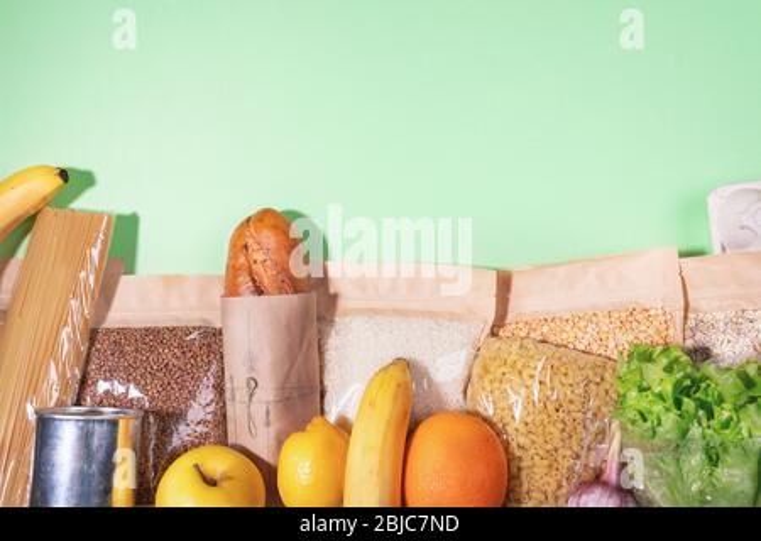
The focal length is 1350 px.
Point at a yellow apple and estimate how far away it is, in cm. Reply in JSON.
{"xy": [212, 480], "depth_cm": 96.0}
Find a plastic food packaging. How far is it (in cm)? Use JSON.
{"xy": [161, 367], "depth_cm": 105.2}
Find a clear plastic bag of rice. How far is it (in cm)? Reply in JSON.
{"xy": [401, 332], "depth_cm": 107.3}
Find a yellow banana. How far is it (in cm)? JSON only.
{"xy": [379, 440], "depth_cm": 95.9}
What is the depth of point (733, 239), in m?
1.082
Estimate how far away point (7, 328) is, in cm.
104.5
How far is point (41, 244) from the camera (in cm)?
106.1
